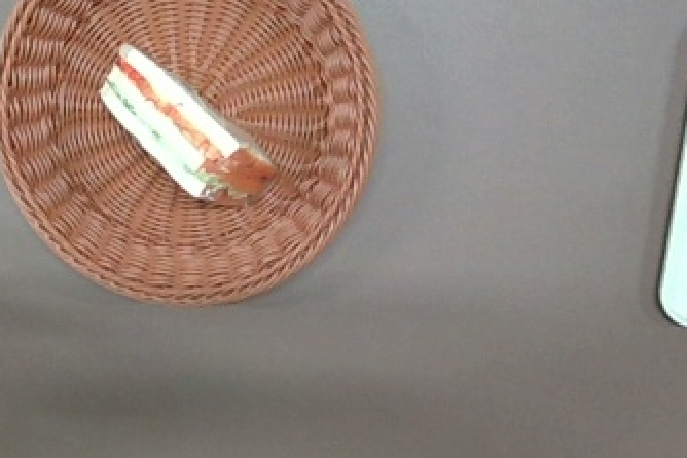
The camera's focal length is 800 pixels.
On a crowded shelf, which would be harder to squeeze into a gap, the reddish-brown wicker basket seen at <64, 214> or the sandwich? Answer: The reddish-brown wicker basket.
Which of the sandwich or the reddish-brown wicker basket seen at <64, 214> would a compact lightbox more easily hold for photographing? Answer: The sandwich.
